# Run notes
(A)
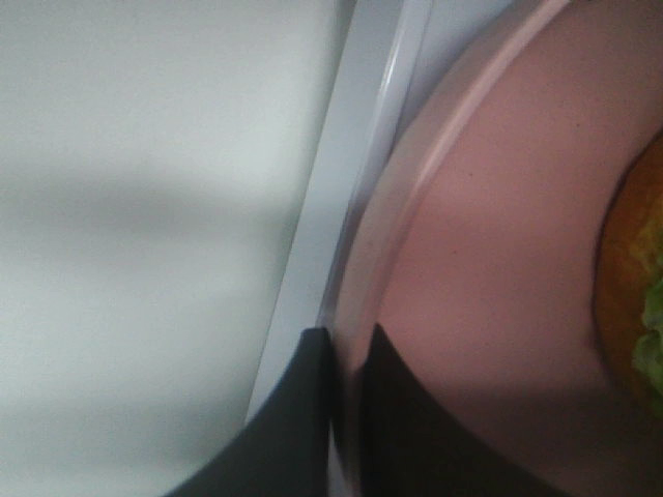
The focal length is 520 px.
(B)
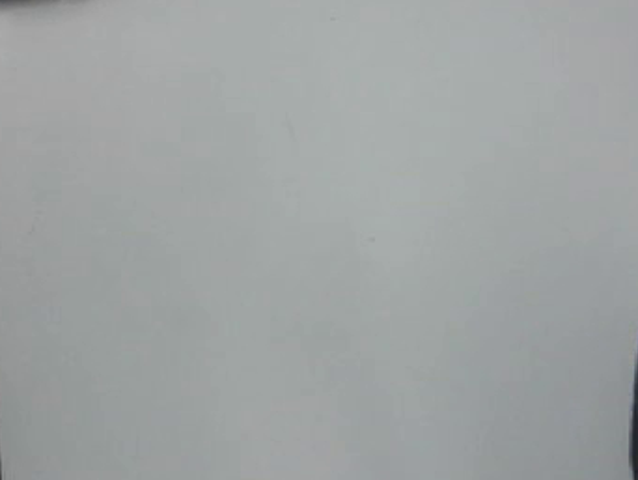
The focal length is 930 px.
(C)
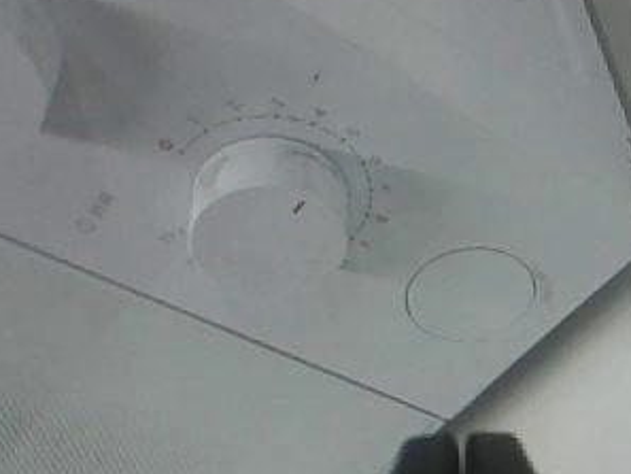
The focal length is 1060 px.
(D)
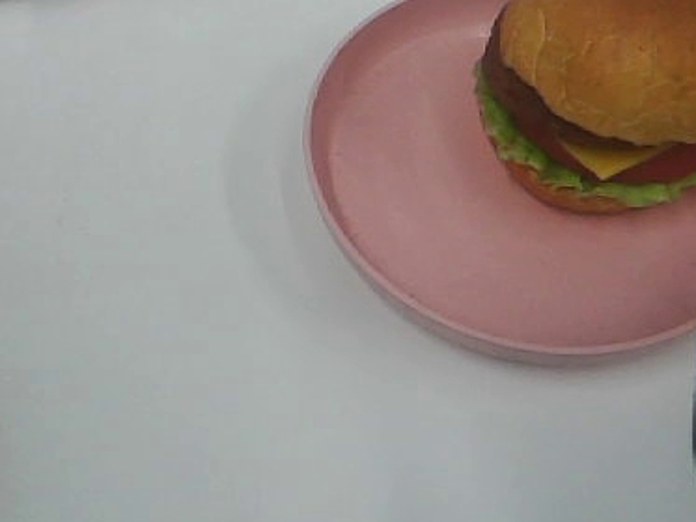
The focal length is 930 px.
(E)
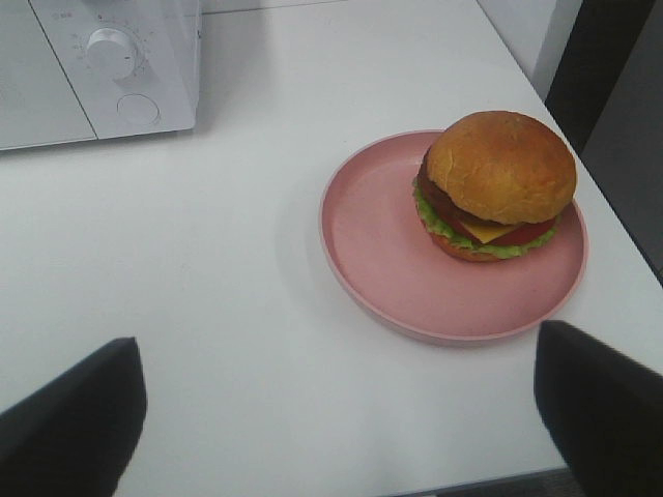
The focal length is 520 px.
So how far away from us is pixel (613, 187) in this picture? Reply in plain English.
Somewhere near 137.3 cm.
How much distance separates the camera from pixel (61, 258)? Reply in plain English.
I'd say 43.2 cm.
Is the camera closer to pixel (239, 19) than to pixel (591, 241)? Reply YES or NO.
NO
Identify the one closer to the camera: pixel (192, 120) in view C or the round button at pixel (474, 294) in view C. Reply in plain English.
Pixel (192, 120) in view C sits closer.
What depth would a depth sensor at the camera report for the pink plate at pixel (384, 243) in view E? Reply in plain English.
42.4 cm.
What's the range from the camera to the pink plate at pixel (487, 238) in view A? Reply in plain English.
Its depth is about 12.4 cm.
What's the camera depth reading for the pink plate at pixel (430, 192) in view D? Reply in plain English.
Close to 42.0 cm.
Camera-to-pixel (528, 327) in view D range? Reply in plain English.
Roughly 38.4 cm from the viewpoint.
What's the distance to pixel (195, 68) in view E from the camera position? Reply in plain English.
Approximately 53.4 cm.
